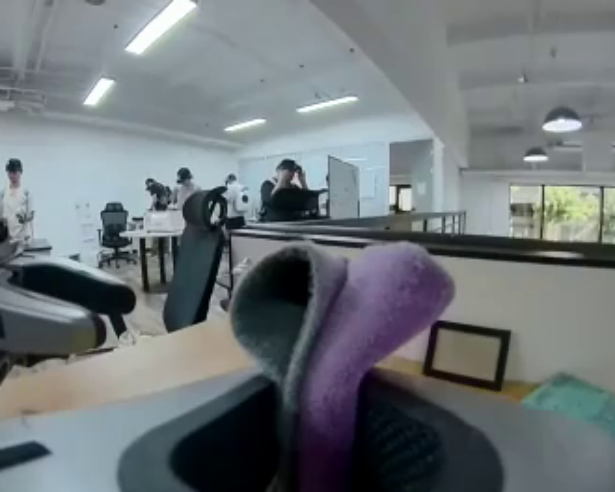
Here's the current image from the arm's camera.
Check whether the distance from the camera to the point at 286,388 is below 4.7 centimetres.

No.

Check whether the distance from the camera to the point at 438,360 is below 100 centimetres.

Yes.

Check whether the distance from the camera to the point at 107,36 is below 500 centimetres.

Yes.

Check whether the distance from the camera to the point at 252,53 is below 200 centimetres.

No.

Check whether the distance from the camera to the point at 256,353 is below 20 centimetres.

Yes.

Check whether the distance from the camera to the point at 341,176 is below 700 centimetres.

Yes.

